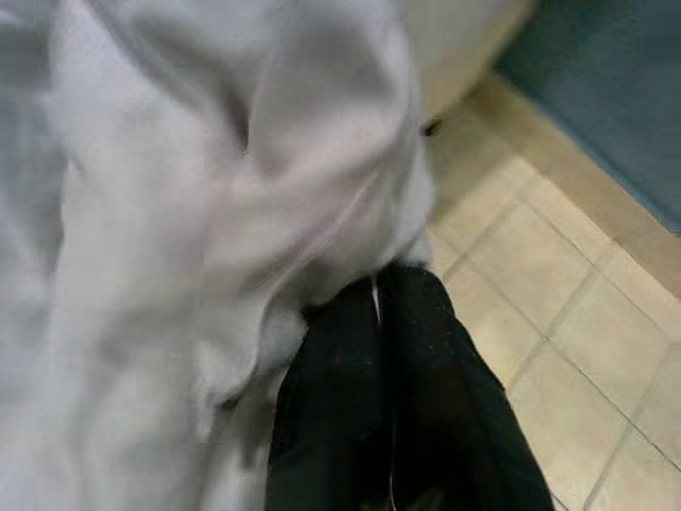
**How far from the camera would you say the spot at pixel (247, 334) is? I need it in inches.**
about 2.7in

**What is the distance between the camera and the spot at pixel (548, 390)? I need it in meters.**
about 0.722m

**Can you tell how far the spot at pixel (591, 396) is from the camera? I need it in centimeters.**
about 73.5cm

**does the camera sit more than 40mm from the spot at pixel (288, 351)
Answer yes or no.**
yes

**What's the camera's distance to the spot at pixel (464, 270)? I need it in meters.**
about 0.776m

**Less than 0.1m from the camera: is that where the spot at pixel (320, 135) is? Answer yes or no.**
yes

